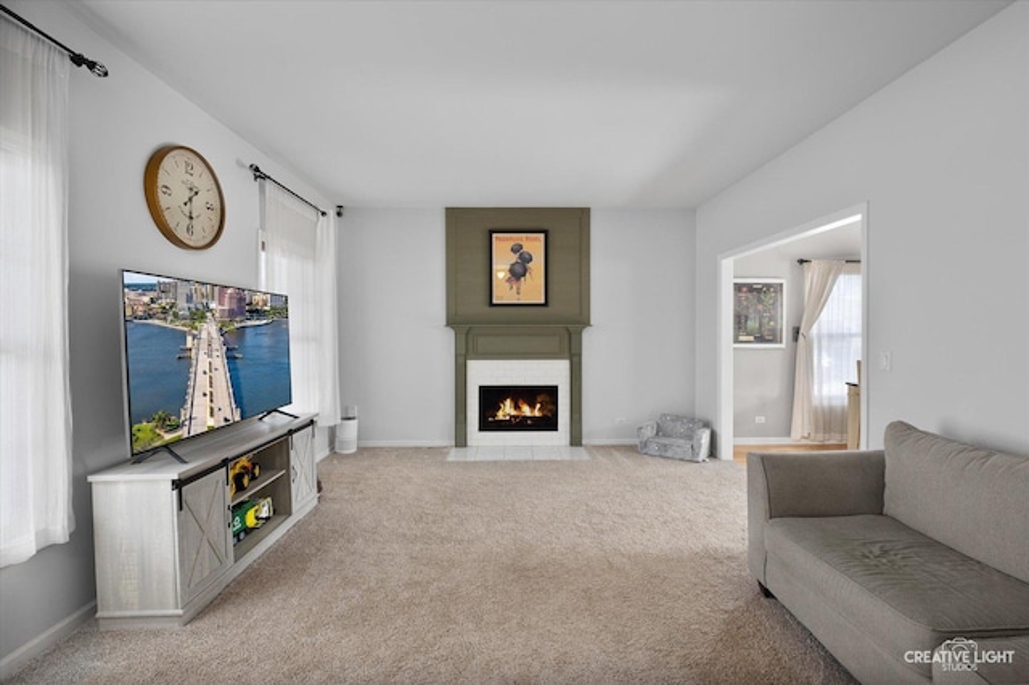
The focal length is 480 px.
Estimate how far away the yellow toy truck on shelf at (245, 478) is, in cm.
305.9
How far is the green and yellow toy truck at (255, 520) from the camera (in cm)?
302.3
